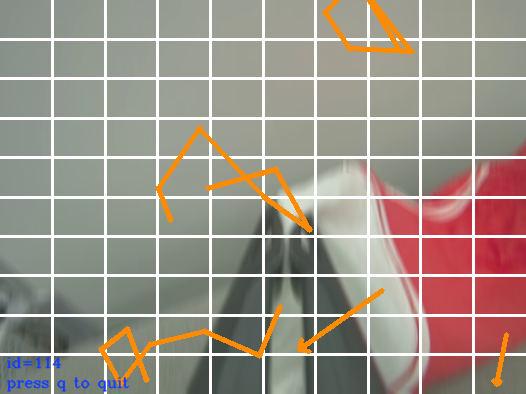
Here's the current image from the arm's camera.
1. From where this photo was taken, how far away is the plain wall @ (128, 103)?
The range from the camera to the plain wall @ (128, 103) is 13.6 inches.
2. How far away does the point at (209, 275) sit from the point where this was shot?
The scene depth at the point at (209, 275) is 22.2 inches.
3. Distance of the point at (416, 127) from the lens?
From where the picture was taken, the point at (416, 127) is about 19.0 inches away.
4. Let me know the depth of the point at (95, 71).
Measured from the camera, the point at (95, 71) is 12.5 inches away.
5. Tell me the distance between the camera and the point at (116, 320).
Along the camera's viewing axis, the point at (116, 320) is 22.4 inches out.
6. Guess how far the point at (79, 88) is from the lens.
In this image, the depth of the point at (79, 88) is roughly 12.7 inches.
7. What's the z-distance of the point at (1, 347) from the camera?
The point at (1, 347) sits 20.8 inches from the camera.
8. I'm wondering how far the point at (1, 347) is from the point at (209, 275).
The vector from the point at (209, 275) to the point at (1, 347) has a length of 15.3 inches.
